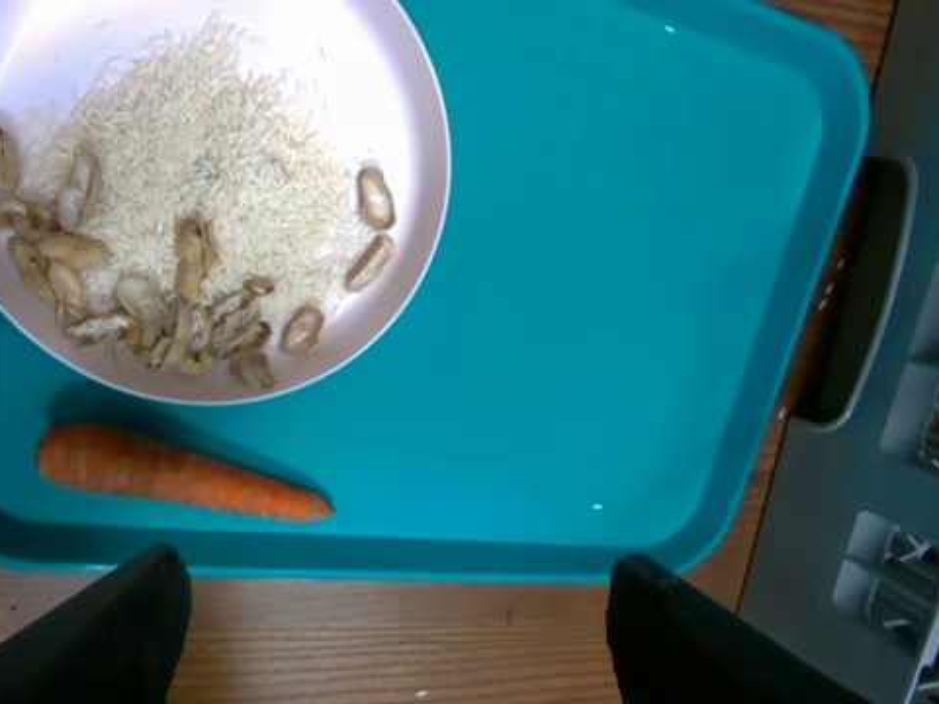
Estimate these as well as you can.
Operator: In this shot, which object is farther from the gripper's fingertips, the carrot or the bowl seen at <22, 51>?
Robot: The bowl.
Operator: In this wrist camera shot, should the scrap-filled plate seen at <227, 104> be moved to the right or to the left to line up with the gripper?
Robot: Right.
Operator: Measured from the carrot, is the scrap-filled plate seen at <227, 104> up or down in the camera frame?
Robot: Up.
Operator: If the gripper moves 9 centimeters straight forward, do its fingertips overshoot the position level with the scrap-filled plate seen at <227, 104>? Return a boolean.
Robot: False
